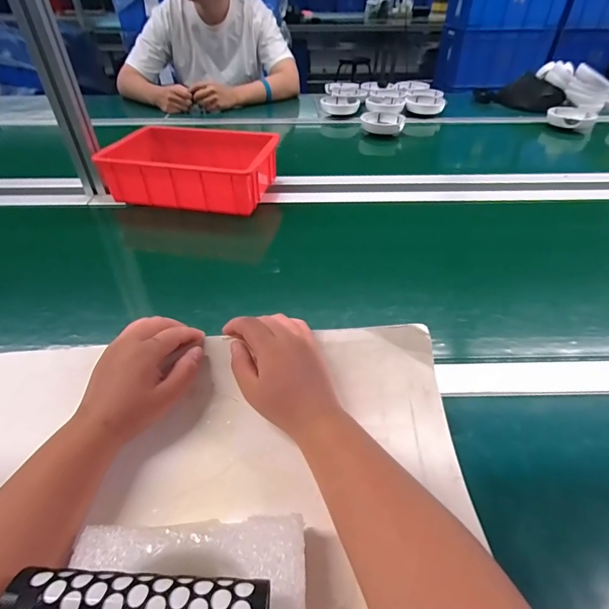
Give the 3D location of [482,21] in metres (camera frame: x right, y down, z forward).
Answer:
(0.886, -1.409, 1.893)

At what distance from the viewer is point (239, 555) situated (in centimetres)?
24.3

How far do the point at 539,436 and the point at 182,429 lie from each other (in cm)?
32.5

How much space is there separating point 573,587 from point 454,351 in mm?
218

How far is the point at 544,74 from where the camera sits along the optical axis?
1209 mm

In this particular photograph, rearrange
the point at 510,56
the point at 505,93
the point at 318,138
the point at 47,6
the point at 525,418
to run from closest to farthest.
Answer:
the point at 525,418 → the point at 47,6 → the point at 505,93 → the point at 318,138 → the point at 510,56

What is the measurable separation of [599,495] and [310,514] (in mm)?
235

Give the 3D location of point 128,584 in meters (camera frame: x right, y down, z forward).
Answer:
(-0.094, 0.149, 0.203)

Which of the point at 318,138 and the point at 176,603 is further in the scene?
the point at 318,138

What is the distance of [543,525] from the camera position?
29.4cm

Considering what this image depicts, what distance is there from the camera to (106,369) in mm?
310

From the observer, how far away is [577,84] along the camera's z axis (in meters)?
1.14

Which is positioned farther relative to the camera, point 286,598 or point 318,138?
point 318,138

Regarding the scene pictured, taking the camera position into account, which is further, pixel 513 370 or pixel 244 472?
pixel 513 370

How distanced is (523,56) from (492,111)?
113.1 cm

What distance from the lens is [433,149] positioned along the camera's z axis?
2221 millimetres

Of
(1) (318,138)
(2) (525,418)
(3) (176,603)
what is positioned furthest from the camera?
(1) (318,138)

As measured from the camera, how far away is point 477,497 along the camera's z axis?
30.8 centimetres

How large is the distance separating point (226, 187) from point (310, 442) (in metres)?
0.48

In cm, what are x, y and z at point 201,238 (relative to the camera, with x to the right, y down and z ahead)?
(-19.9, -12.7, 73.3)

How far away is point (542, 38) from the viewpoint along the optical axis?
1968mm

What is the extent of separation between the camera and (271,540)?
250 millimetres

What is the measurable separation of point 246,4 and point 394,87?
1.813 feet
